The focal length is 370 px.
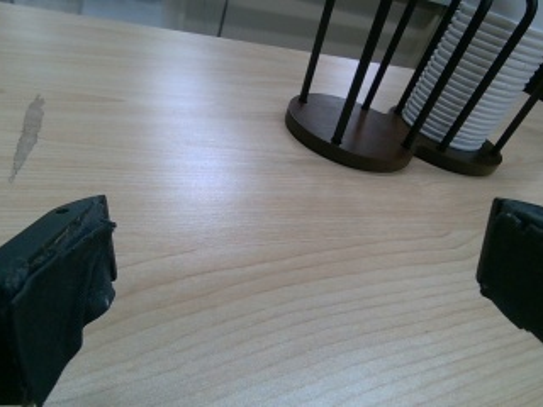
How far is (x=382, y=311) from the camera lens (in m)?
0.167

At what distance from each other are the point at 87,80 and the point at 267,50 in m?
0.247

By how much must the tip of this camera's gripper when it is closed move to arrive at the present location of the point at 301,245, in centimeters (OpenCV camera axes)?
(0.9, 1.9, 7.6)

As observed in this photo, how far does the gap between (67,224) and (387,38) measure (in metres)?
1.951

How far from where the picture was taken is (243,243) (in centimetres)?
17.7

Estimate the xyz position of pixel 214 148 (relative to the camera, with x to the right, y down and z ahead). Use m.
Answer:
(-0.037, -0.036, 0.237)

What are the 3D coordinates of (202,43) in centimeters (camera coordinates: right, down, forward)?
(-7.7, -17.8, 40.5)

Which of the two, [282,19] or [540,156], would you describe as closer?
[540,156]

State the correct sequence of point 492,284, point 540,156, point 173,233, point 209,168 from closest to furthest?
point 492,284 → point 173,233 → point 209,168 → point 540,156

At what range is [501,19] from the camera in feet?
0.864

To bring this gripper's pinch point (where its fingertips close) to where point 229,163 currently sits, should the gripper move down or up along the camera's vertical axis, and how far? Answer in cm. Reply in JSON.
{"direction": "up", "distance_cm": 2.7}

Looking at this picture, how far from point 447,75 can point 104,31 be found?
0.312m

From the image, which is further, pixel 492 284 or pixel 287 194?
pixel 287 194

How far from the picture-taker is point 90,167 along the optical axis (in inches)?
7.49

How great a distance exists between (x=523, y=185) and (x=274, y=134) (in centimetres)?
22.7

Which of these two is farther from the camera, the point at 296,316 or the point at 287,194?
the point at 287,194

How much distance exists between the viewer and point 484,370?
0.514 feet

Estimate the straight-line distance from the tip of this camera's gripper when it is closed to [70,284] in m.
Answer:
0.064

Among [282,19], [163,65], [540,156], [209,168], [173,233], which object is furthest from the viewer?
[282,19]

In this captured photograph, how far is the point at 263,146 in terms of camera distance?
0.845 ft

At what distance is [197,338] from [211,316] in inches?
0.42

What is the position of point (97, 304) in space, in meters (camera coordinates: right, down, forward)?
(-0.037, 0.022, 0.077)

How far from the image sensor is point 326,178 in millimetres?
246

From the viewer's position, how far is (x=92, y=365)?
11.5 centimetres

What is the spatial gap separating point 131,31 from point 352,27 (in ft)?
4.982

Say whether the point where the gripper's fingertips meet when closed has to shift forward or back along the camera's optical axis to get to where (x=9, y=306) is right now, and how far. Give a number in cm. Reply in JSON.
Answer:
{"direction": "back", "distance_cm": 6.1}

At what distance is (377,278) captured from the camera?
18.3cm
